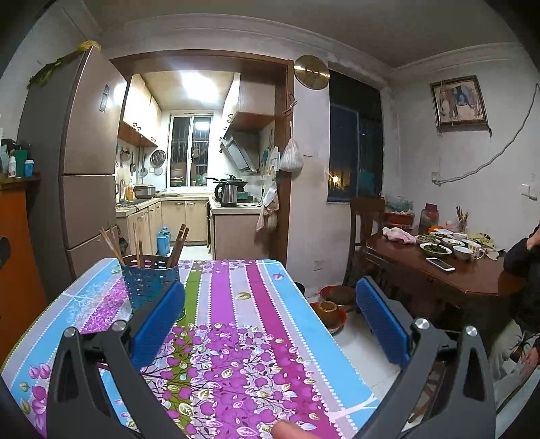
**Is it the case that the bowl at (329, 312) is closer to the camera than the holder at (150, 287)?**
no

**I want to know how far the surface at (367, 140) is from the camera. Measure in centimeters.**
192.7

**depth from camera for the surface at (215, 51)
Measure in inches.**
47.0

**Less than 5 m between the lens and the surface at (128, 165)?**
yes

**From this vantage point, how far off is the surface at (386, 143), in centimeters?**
198.9

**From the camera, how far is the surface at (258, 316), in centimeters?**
47.5

